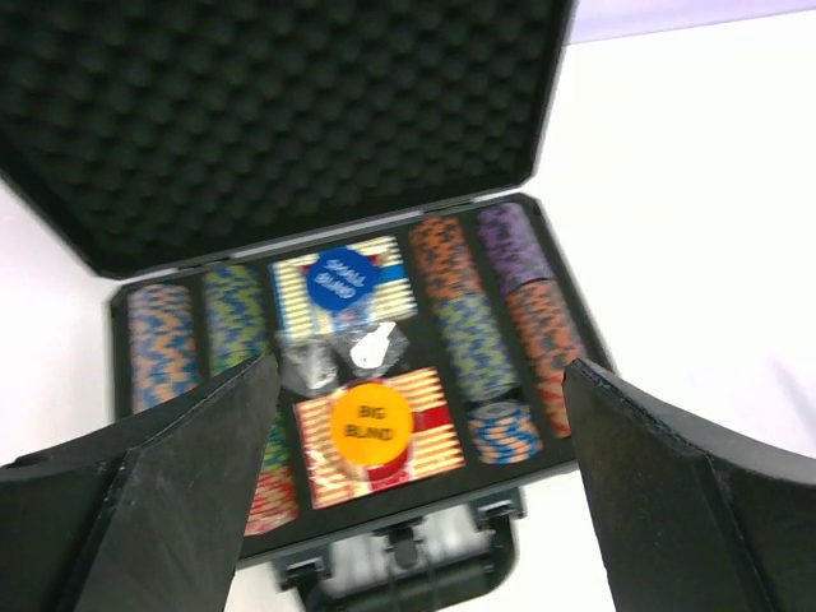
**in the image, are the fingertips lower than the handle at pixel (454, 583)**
no

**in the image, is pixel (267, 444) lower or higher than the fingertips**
lower

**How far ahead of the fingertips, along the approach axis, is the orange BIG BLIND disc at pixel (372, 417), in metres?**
approximately 0.061 metres

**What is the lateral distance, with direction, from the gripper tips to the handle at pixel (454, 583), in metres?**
0.024 metres right

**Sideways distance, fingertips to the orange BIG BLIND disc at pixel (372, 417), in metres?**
0.027 metres left

